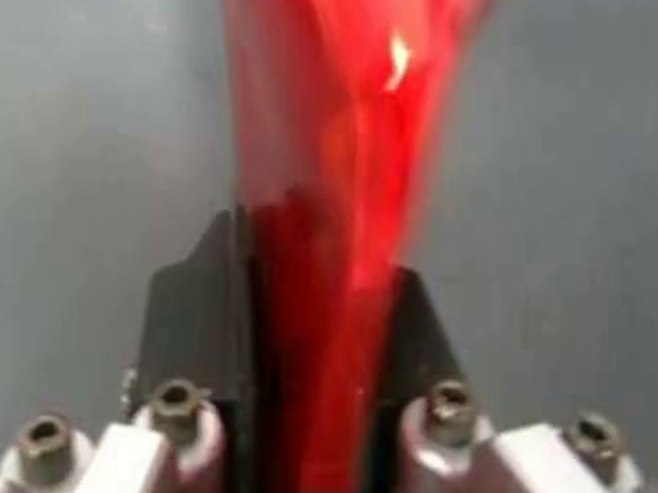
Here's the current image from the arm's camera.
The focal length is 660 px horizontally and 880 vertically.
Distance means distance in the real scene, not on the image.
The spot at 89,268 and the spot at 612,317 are 12 cm apart.
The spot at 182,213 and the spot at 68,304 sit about 3 cm from each other.
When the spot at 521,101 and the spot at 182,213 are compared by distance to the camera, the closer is the spot at 182,213.
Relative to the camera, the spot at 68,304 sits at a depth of 13 cm.
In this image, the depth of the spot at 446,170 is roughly 17 cm.
